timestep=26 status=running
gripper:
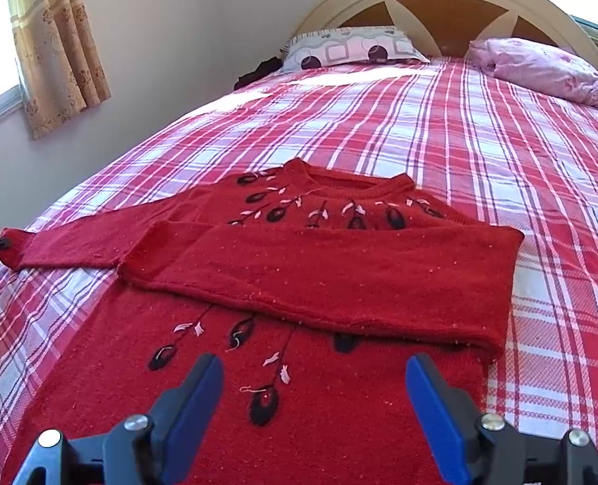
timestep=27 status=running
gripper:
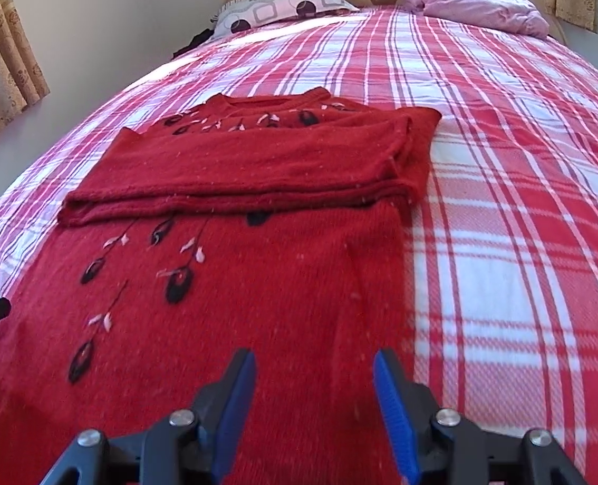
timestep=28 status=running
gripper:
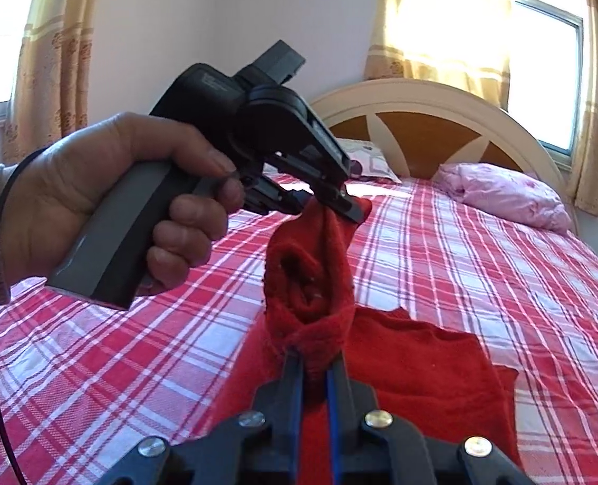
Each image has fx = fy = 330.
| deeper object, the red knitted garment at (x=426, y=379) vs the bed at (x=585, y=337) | bed |
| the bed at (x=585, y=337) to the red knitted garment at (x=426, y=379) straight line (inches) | 13.6 |
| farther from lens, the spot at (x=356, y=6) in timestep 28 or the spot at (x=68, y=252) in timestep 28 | spot at (x=356, y=6) in timestep 28 |
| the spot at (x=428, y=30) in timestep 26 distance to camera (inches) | 50.2 |
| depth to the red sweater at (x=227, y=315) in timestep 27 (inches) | 6.9 |
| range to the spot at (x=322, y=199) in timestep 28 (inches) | 8.8 |
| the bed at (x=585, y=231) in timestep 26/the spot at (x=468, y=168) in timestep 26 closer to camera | bed at (x=585, y=231) in timestep 26 |
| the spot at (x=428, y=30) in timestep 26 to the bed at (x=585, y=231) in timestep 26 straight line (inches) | 58.1 |
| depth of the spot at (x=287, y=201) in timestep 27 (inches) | 9.2 |
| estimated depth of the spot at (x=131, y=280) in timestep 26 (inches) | 12.3 |
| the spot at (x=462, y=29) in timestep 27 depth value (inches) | 29.8 |
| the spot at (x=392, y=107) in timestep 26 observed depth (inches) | 26.3 |
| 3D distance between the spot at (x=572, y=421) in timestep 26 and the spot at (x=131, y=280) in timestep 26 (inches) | 16.3 |
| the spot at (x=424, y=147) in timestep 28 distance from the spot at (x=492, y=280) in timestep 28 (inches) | 48.5 |
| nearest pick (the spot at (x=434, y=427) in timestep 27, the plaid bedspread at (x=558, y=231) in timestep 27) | spot at (x=434, y=427) in timestep 27 |
